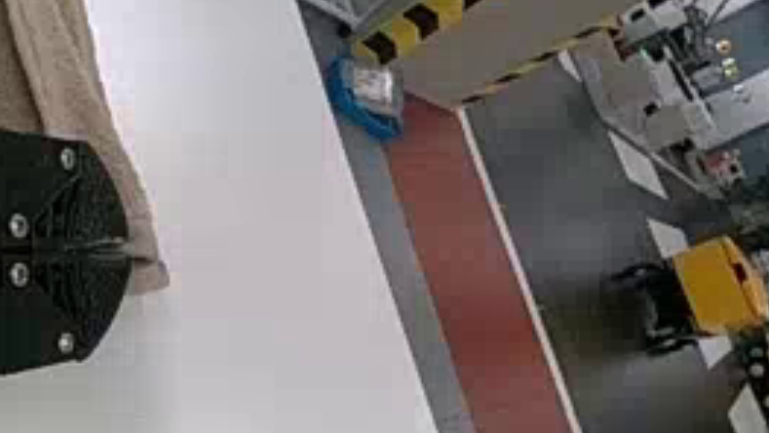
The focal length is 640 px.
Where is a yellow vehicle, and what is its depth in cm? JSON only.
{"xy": [706, 291], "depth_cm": 405.5}
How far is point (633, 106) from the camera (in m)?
6.57
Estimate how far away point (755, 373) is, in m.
7.30
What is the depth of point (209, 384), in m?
0.29
